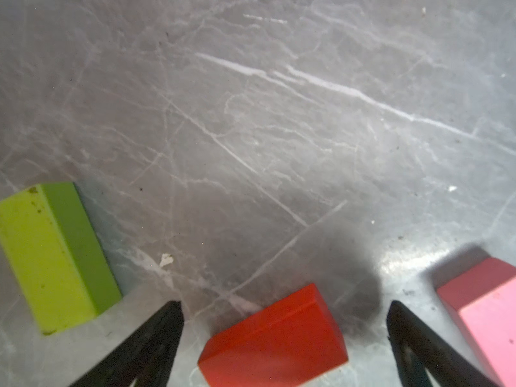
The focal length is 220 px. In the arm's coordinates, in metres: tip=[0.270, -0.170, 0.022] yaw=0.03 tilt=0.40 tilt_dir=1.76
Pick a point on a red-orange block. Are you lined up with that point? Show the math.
Red-orange block: pixel (273, 338)
Spot straight below the gripper: (282, 315)
Gap right in the picture ≈ -0.003 m
Gap up in the picture ≈ -0.009 m
Picture right, in the arm's axes = (cos(yaw), sin(yaw)) = (cos(0.03), sin(0.03)) = (1.000, 0.030)
Picture up, in the arm's axes = (-sin(yaw), cos(yaw)) = (-0.030, 1.000)
Move = gap right × picture right + gap up × picture up = -0.003 × (1.000, 0.030) + (-0.009) × (-0.030, 1.000) = (-0.003, -0.009) m
Goal = tip + move = (0.270, -0.170) + (-0.003, -0.009) = (0.267, -0.179) m
Length of the move = √((-0.003)² + (-0.009)²) = 0.009 m
Lined up (within 0.02 m)? 0.009 < 0.02, so yes
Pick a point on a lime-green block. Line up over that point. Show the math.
Lime-green block: pixel (49, 255)
Spot straight below the gripper: (282, 315)
Gap right in the picture ≈ -0.101 m
Gap up in the picture ≈ 0.024 m
Picture right, in the arm's axes = (cos(yaw), sin(yaw)) = (cos(0.03), sin(0.03)) = (1.000, 0.030)
Picture up, in the arm's axes = (-sin(yaw), cos(yaw)) = (-0.030, 1.000)
Move = gap right × picture right + gap up × picture up = -0.101 × (1.000, 0.030) + 0.024 × (-0.030, 1.000) = (-0.102, 0.021) m
Goal = tip + move = (0.270, -0.170) + (-0.102, 0.021) = (0.168, -0.149) m
Length of the move = √((-0.102)² + 0.021²) = 0.104 m
Lined up already (within 0.02 m)? 0.104 ≥ 0.02, so no
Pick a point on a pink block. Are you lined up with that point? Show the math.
Pink block: pixel (511, 328)
Spot straight below the gripper: (282, 315)
Gap right in the picture ≈ 0.092 m
Gap up in the picture ≈ 0.000 m
Picture right, in the arm's axes = (cos(yaw), sin(yaw)) = (cos(0.03), sin(0.03)) = (1.000, 0.030)
Picture up, in the arm's axes = (-sin(yaw), cos(yaw)) = (-0.030, 1.000)
Move = gap right × picture right + gap up × picture up = 0.092 × (1.000, 0.030) + 0.000 × (-0.030, 1.000) = (0.092, 0.003) m
Goal = tip + move = (0.270, -0.170) + (0.092, 0.003) = (0.362, -0.167) m
Length of the move = √(0.092² + 0.003²) = 0.092 m
Lined up (within 0.02 m)? 0.092 ≥ 0.02, so no
